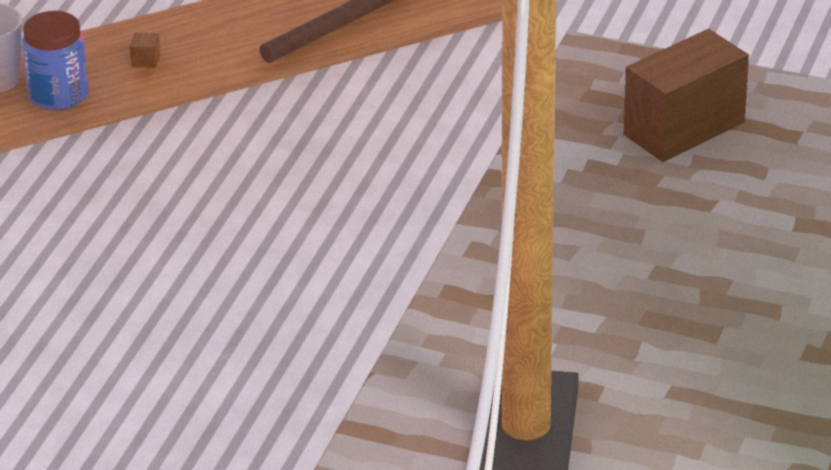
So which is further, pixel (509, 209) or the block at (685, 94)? The block at (685, 94)
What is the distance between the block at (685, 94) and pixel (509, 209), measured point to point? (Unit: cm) ~46 cm
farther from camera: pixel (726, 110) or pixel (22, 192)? Pixel (22, 192)
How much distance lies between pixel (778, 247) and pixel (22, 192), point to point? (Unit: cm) ~175 cm
